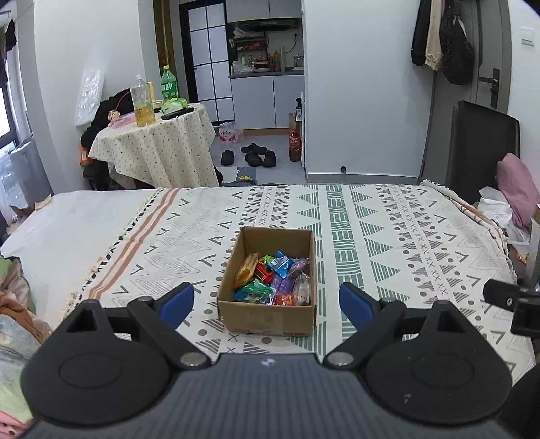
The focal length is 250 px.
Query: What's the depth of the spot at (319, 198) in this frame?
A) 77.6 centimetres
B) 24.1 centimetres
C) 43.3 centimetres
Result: A
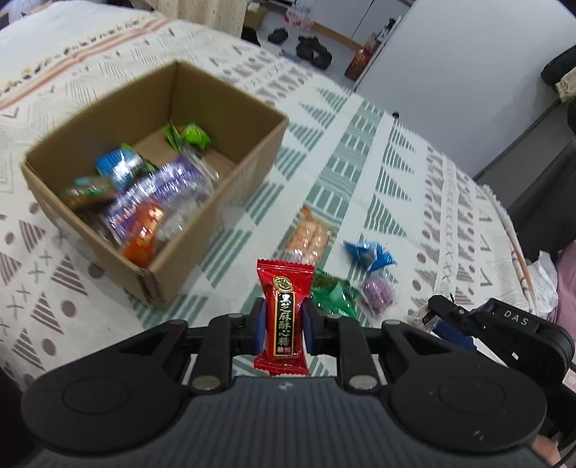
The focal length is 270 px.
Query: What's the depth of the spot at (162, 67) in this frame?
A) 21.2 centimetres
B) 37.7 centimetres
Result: A
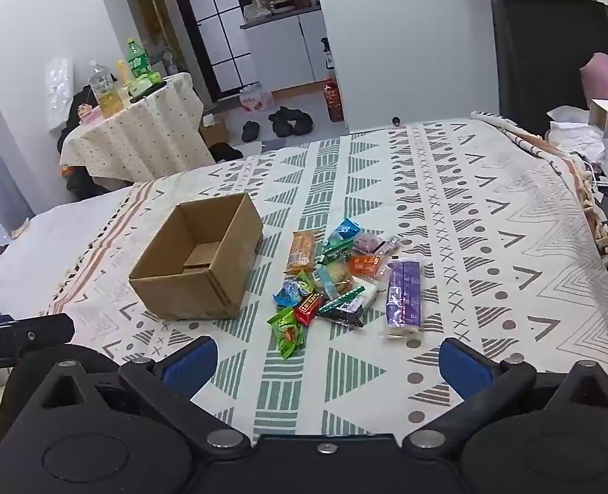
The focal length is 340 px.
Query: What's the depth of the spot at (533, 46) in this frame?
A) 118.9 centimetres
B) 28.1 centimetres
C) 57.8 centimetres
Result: C
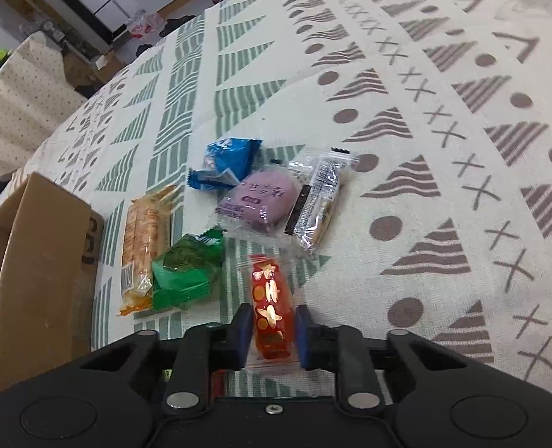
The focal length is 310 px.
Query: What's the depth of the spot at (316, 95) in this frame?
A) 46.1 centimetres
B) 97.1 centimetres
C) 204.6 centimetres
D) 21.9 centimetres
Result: D
